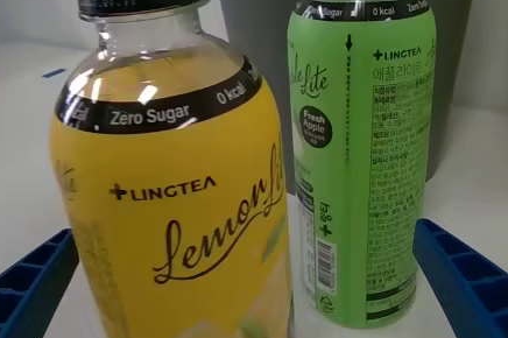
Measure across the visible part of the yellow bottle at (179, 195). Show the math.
Real span ~ 5.7 cm
Edge pixels: (64, 203), (285, 189)
Span in the image = sqrt((285 - 64)**2 + (203 - 189)**2) = 221 px
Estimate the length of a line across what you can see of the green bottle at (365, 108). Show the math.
Real span ~ 5.9 cm
Edge pixels: (291, 108), (430, 108)
Span in the image = 430 - 291 = 139 px
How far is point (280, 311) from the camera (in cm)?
13.5
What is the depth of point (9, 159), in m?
0.45
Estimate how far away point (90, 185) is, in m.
0.10
